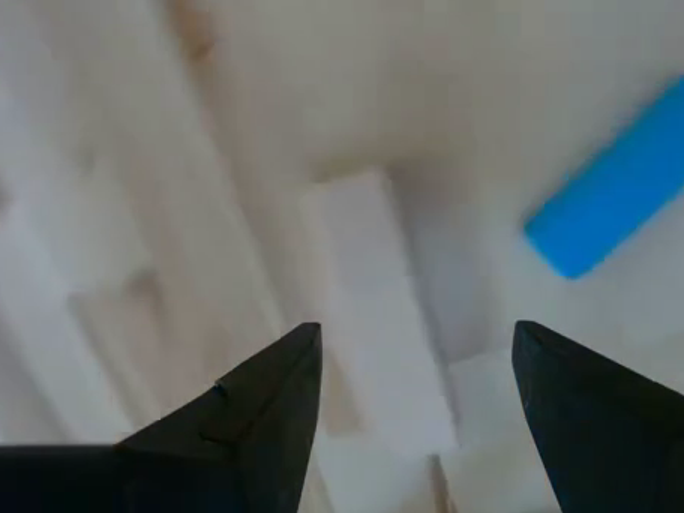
The tan bar at 369,309 appears at a camera distance of 0.20 m.
The blue bar at 639,173 appears at a camera distance of 0.16 m.
The spot at 410,42 appears at a camera distance of 0.17 m.
The spot at 65,243 appears at a camera distance of 0.21 m.
The spot at 36,339 appears at a camera distance of 0.22 m.
The spot at 419,365 appears at a camera distance of 0.20 m.
The camera sees the spot at 87,269 at a depth of 0.21 m.
